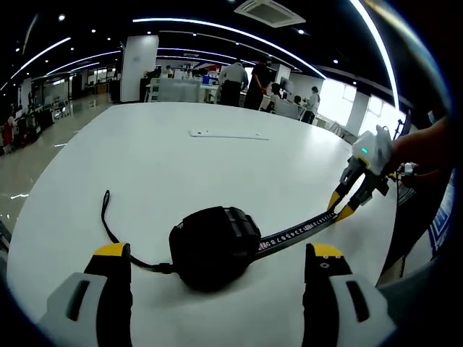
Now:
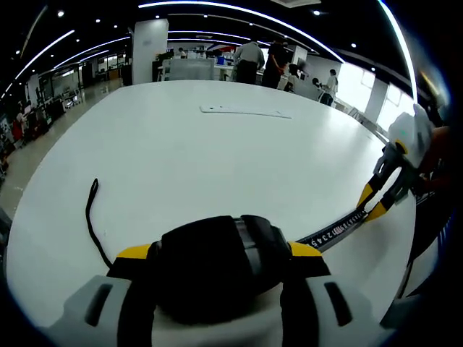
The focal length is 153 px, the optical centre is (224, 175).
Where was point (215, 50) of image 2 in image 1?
[201, 69]
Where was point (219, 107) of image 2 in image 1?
[206, 131]
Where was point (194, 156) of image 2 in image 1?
[189, 174]
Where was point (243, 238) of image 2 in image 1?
[233, 216]
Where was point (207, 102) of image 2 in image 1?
[195, 126]
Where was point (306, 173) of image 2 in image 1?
[281, 185]
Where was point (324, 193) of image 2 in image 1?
[297, 200]
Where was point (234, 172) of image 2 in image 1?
[222, 186]
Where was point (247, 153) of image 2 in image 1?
[232, 171]
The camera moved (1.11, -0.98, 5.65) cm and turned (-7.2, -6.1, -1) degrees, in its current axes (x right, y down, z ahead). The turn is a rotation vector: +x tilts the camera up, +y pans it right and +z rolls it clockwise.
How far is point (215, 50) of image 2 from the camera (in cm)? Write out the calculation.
Same point in image 1: (201, 69)
Lens distortion: too large to triangulate
Estimated depth ≈ 447.2 cm
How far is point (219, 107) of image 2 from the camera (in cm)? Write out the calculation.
Same point in image 1: (206, 131)
Lens distortion: too large to triangulate
Estimated depth ≈ 40.9 cm
